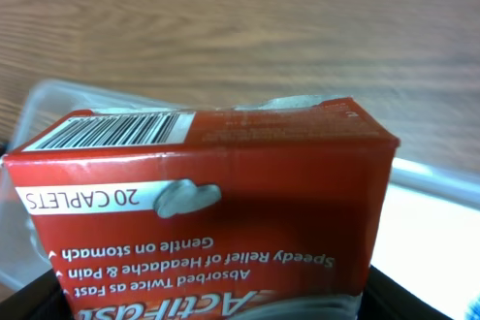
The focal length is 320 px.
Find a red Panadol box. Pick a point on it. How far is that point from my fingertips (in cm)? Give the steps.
Where the fingertips would meet: pixel (211, 259), depth ~ 9.5 cm
Red Panadol box: pixel (206, 208), depth ~ 5.6 cm
Ahead = object depth - fingertip depth = 5.6 - 9.5 = -3.9 cm
Right of the fingertips ~ -0.1 cm
Down from the fingertips ~ -2.3 cm
Distance = sqrt(ahead**2 + right**2 + down**2) = sqrt((-3.9)**2 + (-0.1)**2 + (-2.3)**2) = 4.5 cm
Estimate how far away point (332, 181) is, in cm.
5.4
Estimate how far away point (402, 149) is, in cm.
23.0
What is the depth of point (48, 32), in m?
0.354
